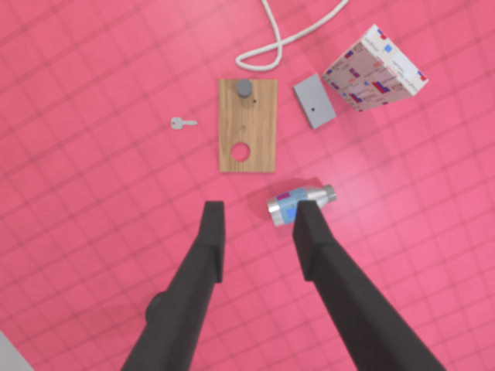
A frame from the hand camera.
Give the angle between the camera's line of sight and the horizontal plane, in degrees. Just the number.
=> 80
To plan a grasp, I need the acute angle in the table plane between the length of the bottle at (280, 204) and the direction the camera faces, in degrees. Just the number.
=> 72
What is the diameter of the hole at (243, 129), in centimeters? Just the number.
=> 1.1
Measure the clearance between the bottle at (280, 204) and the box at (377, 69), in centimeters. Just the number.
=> 12.7
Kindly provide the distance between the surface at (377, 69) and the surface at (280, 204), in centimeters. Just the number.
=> 21.4
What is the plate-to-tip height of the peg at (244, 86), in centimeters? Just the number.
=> 2.4
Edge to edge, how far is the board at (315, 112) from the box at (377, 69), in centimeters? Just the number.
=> 0.8
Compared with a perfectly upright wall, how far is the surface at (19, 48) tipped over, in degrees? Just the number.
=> 90
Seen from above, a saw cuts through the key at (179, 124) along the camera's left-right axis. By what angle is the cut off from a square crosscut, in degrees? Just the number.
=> 87
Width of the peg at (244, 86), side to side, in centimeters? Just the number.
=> 2.4
